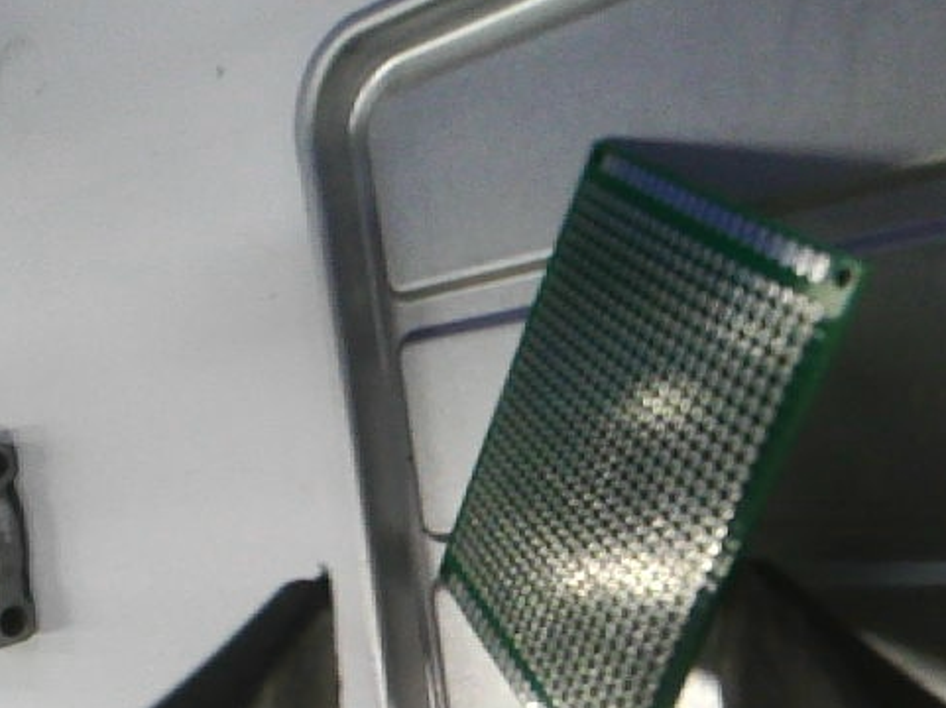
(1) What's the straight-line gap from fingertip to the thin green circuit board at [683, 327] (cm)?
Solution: 4.2
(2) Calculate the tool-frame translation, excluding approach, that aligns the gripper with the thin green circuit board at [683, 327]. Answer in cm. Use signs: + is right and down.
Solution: (1.8, -3.5)
